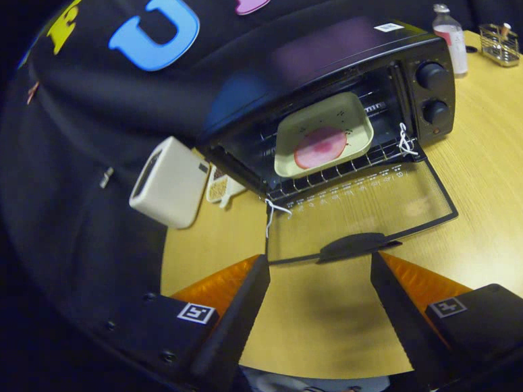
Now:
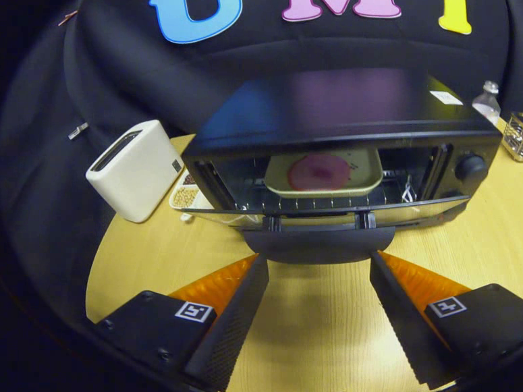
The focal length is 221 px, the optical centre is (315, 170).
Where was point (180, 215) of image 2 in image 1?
[219, 205]
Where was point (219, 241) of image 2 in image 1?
[258, 215]
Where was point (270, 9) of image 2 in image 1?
[223, 11]
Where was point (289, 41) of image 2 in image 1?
[255, 30]
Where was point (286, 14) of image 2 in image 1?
[239, 10]
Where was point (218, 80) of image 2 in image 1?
[209, 85]
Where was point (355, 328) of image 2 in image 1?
hidden
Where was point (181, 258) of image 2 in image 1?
[232, 242]
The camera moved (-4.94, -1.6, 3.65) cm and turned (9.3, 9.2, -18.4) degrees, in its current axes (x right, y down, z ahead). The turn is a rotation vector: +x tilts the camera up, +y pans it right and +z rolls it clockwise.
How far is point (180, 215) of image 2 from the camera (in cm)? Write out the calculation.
Match in image 1: (219, 205)
Lens distortion: too large to triangulate
Estimated depth ≈ 35.5 cm
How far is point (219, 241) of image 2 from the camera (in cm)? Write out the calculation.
Match in image 1: (258, 215)
Lens distortion: too large to triangulate
Estimated depth ≈ 30.8 cm
